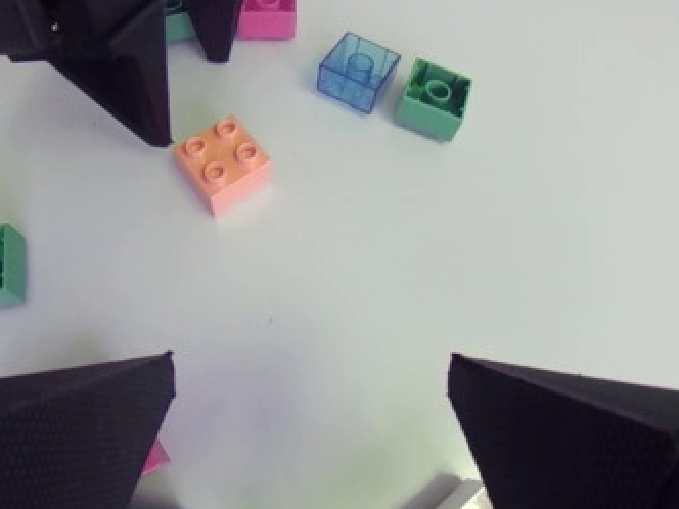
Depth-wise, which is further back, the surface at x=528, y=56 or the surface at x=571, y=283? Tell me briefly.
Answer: The surface at x=528, y=56.
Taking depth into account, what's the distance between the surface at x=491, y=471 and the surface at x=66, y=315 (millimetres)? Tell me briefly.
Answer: Estimated: 173 millimeters.
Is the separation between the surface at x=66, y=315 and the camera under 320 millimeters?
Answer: yep
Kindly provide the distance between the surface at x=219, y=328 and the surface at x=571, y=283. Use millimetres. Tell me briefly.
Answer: Best guess: 167 millimeters.
